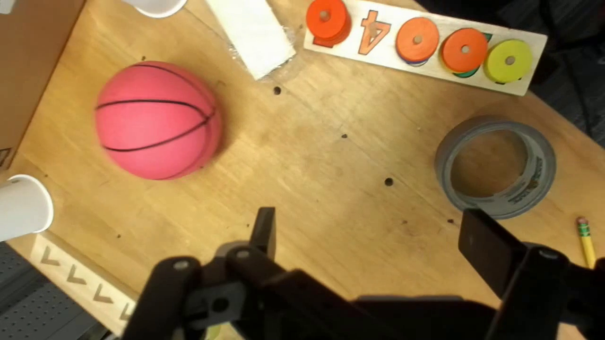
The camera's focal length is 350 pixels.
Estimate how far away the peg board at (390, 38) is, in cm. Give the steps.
Physical size ≈ 20.4 cm
Edge pixels: (312, 23), (536, 66)
Apparent size = √((536 − 312)² + (66 − 23)²) = 228 px
Depth = focal length × physical size ÷ apparent size = 350 × 20.4 ÷ 228 = 31.3 cm
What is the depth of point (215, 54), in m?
0.390
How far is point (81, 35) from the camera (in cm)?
42.5
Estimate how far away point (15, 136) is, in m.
0.470
